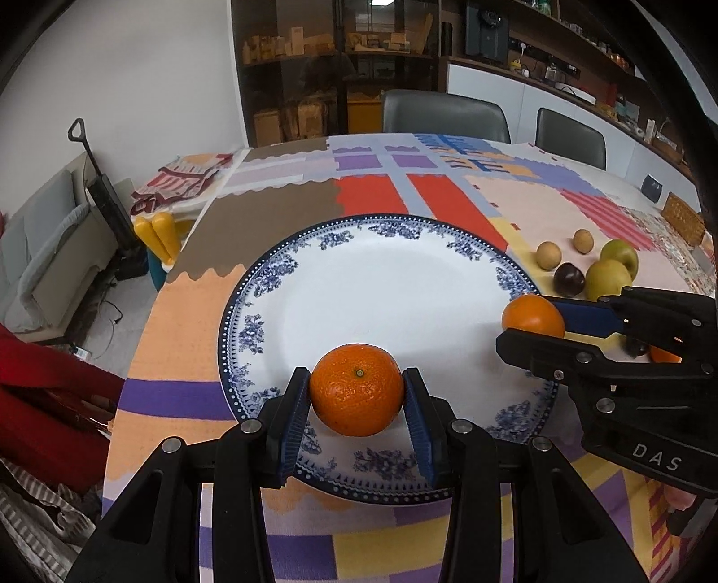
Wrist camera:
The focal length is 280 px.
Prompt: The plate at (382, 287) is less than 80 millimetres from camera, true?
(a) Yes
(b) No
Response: (b) No

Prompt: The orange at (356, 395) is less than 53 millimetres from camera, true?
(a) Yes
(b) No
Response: (b) No

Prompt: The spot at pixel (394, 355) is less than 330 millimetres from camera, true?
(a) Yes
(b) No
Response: (a) Yes

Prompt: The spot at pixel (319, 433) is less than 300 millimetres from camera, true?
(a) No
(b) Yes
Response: (b) Yes

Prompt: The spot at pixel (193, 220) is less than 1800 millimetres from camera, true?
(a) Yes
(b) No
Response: (a) Yes

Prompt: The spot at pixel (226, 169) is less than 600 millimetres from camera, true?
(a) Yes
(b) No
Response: (b) No

